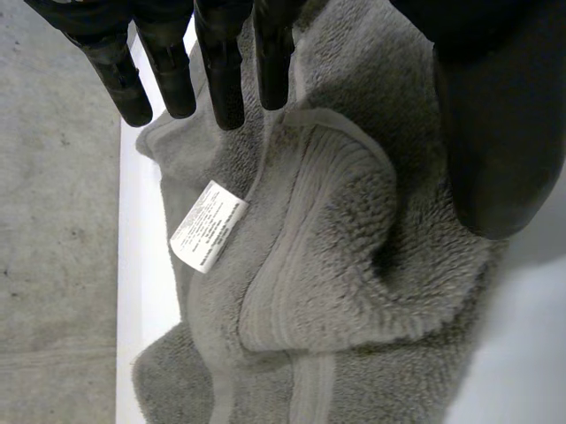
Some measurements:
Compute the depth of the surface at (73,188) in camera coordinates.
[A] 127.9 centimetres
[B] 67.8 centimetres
[B]
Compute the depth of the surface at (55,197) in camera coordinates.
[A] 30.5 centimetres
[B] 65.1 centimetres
[B]
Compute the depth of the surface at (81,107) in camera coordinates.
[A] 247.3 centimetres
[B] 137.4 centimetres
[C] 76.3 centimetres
[C]
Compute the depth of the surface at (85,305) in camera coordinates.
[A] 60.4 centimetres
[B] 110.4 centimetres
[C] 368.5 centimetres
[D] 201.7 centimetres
[A]
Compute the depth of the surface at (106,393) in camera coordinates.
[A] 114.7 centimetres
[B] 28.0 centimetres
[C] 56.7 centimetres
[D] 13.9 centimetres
[C]
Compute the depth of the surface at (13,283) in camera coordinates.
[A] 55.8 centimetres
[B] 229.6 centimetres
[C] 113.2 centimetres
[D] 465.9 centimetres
[A]
